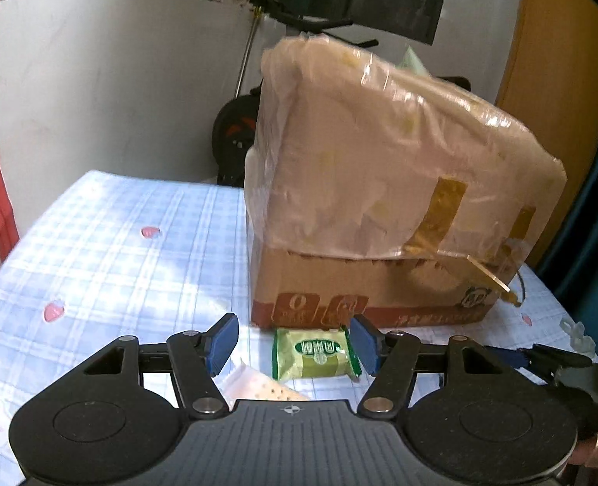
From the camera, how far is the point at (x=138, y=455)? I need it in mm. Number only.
38
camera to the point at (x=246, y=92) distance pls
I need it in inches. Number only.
54.4
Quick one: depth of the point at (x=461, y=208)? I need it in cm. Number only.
19.2
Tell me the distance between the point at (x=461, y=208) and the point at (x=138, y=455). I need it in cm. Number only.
22.7
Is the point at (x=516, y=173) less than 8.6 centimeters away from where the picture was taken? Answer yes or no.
No
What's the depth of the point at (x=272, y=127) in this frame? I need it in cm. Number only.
16.8
